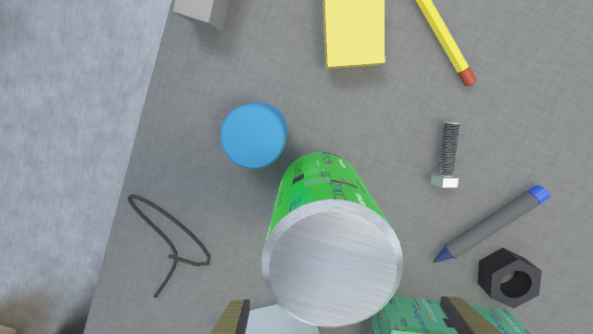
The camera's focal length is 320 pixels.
The cylinder near (254, 134) is on the left or the right of the end effector? Tell me briefly.

Easy: left.

What side-to-side motion aligns the claw with the bolt? Tell me briefly.

Approximately 97 mm to the right.

to point at the block near (353, 32) how must the gripper move in left right and up down
Answer in a sentence.

Move 20 mm to the right and 110 mm up.

In gripper-forward terms, how far away is the can near (329, 245) from the tips? Tell me briefly.

26 mm more.

The marker near (494, 223) sideways from the fingers: how far? Tell me briefly.

139 mm to the right or so.

Does pointing the jaws straight at the cylinder near (254, 134) require an upward or a downward shift in the gripper camera image? Tell me briefly.

Up.

How far off are the gripper fingertips from the nut? Tell me briefly.

230 mm, roughly.

